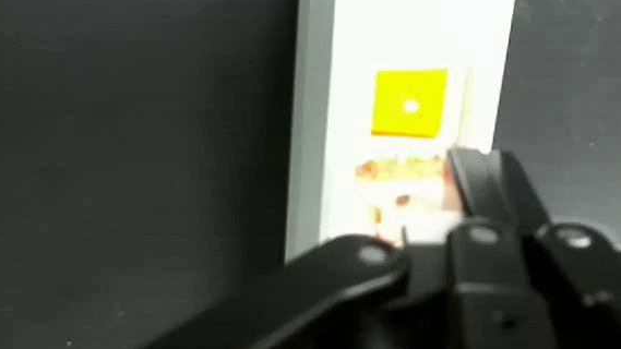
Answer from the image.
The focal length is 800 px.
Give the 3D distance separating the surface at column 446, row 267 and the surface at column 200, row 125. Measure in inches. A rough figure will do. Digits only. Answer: 5
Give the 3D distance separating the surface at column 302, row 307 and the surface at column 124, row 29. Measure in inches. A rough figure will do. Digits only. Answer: 6
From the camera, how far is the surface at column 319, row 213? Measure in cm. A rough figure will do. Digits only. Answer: 23
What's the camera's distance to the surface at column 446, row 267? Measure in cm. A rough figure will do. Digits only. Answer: 12
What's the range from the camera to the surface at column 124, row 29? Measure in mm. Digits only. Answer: 226
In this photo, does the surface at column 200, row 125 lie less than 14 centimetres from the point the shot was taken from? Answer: Nope.
